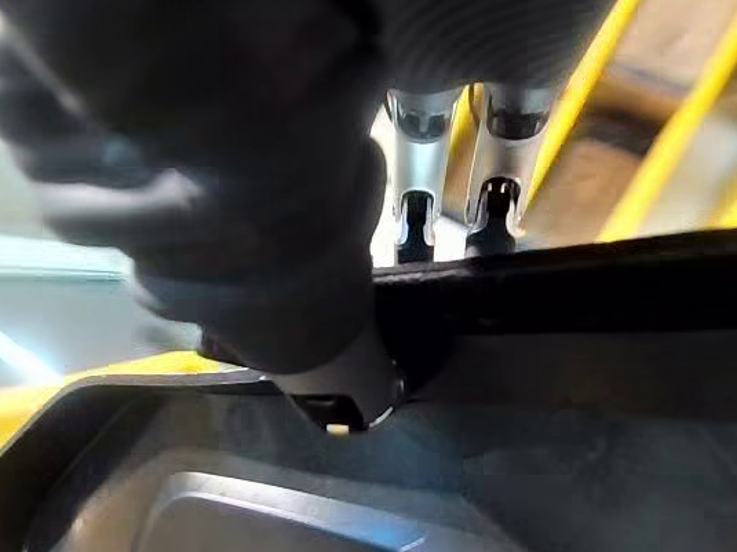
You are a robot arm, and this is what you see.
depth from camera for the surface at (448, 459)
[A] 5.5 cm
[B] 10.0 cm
B
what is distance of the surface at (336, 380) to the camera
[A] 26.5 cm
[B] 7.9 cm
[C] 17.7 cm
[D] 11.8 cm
B
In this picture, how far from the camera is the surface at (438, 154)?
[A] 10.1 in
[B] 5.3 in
B
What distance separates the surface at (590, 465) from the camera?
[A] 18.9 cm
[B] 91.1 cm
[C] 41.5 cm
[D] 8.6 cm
D
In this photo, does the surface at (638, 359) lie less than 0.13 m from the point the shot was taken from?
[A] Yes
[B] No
A
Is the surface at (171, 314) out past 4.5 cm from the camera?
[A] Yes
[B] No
A
